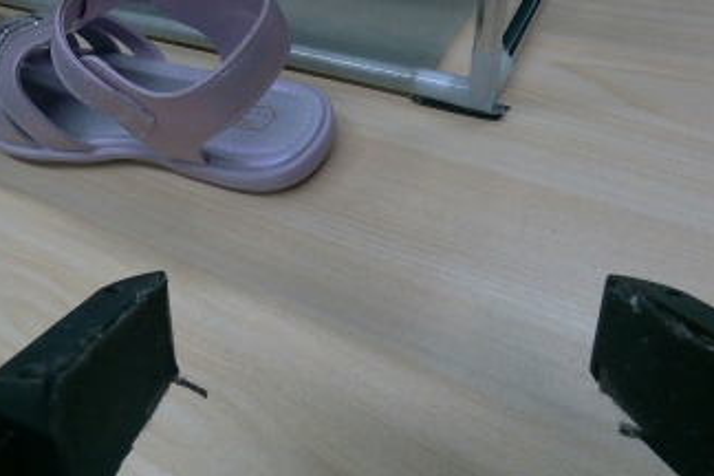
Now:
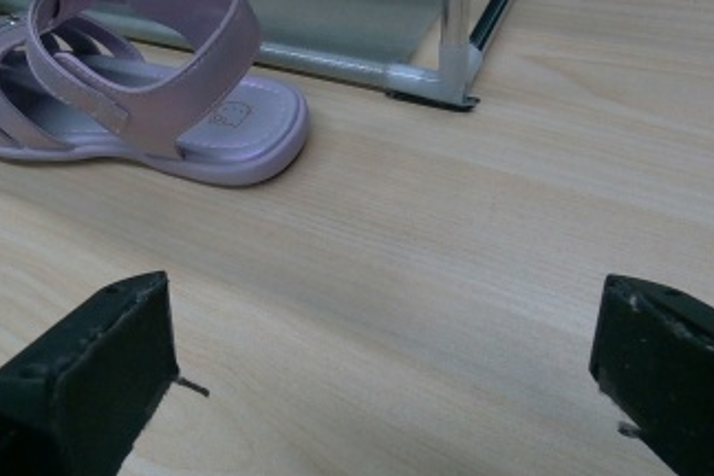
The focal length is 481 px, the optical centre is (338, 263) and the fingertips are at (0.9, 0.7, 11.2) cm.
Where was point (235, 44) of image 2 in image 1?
[266, 50]
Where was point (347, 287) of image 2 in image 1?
[375, 300]
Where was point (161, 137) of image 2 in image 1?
[187, 142]
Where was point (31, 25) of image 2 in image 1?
[58, 26]
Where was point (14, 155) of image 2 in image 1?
[33, 155]
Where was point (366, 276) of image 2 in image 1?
[395, 289]
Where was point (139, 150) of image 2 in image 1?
[162, 154]
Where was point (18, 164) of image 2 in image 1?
[38, 164]
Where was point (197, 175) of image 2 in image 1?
[220, 180]
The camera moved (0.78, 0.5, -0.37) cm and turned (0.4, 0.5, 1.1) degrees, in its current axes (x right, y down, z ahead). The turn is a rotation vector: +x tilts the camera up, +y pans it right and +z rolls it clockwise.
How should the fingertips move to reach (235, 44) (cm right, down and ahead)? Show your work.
Same point in image 1: (266, 50)
Lens distortion: small
With the camera's turn undone = (266, 50) rotated by (-0.4, -0.5, -1.1) degrees = (258, 55)
Shift in x = 258 - 235 = 23 px
Pixels from centre = 258 - 338 = -80 px
Depth = (focal length × move right - pixels from centre × move ahead) / shift = (481 × 0.78 - (-80) × (-0.37)) / 23 = (375.18 - 29.6) / 23 = 345.58 / 23 = 15.0 cm
Right of the camera = (x - centre x) × depth / focal length = (235 - 338) × 15.0 / 481 = -3.2 cm
Down from the camera = (y - centre y) × depth / focal length = (44 - 263) × 15.0 / 481 = -6.8 cm
From the fingertips = (right, down, depth) - fingertips = (-3.2, -6.8, 15.0) - (0.9, 0.7, 11.2) = (-4.1, -7.5, 3.8) cm
Would the fingertips close on that exact spot? no
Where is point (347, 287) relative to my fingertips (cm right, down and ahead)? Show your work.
Same point in image 1: (375, 300)
Lens distortion: small
With the camera's turn undone = (375, 300) rotated by (-0.4, -0.5, -1.1) degrees = (372, 303)
Shift in x = 372 - 347 = 25 px
Pixels from centre = 372 - 338 = 34 px
Depth = (focal length × move right - pixels from centre × move ahead) / shift = (481 × 0.78 - 34 × (-0.37)) / 25 = (375.18 - (-12.58)) / 25 = 387.76 / 25 = 15.5 cm
Right of the camera = (x - centre x) × depth / focal length = (347 - 338) × 15.5 / 481 = 0.3 cm
Down from the camera = (y - centre y) × depth / focal length = (287 - 263) × 15.5 / 481 = 0.8 cm
From the fingertips = (right, down, depth) - fingertips = (0.3, 0.8, 15.5) - (0.9, 0.7, 11.2) = (-0.6, 0.1, 4.3) cm
Would the fingertips close on that exact spot? no
